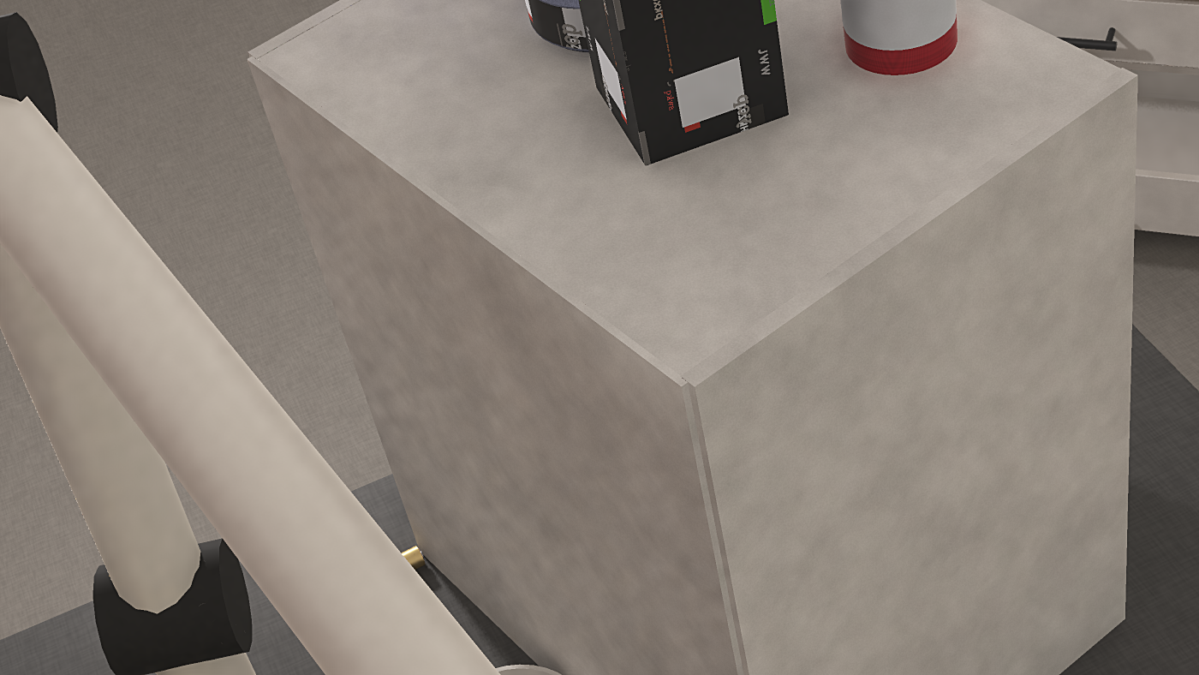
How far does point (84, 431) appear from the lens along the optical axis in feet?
3.30

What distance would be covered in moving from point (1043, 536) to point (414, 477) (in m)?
0.40

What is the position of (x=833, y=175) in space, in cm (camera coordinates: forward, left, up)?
(92.7, -10.9, 7.5)

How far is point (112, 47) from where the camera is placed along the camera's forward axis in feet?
11.11

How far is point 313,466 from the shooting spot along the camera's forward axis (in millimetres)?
761

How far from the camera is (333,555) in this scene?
730 millimetres

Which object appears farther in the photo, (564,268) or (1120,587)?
(1120,587)

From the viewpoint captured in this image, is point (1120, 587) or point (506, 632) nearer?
point (1120, 587)

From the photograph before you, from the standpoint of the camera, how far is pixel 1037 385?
1.02 metres

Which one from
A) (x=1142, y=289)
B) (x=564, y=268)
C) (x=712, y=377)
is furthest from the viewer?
(x=1142, y=289)

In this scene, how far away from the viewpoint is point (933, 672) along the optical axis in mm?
1099

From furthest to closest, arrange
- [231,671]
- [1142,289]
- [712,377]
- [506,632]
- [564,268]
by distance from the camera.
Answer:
[1142,289]
[506,632]
[231,671]
[564,268]
[712,377]

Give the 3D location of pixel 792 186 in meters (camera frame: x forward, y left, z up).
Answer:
(0.926, -0.089, 0.070)

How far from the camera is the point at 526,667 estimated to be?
1232 millimetres

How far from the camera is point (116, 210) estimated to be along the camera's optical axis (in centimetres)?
85.7

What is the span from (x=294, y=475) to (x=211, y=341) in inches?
3.17

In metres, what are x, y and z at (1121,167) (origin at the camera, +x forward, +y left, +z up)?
(0.972, -0.254, 0.083)

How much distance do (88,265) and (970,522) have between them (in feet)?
1.57

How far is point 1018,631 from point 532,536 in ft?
0.93

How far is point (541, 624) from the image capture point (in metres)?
1.22

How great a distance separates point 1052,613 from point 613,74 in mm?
436

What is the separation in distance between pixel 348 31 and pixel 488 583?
0.37m
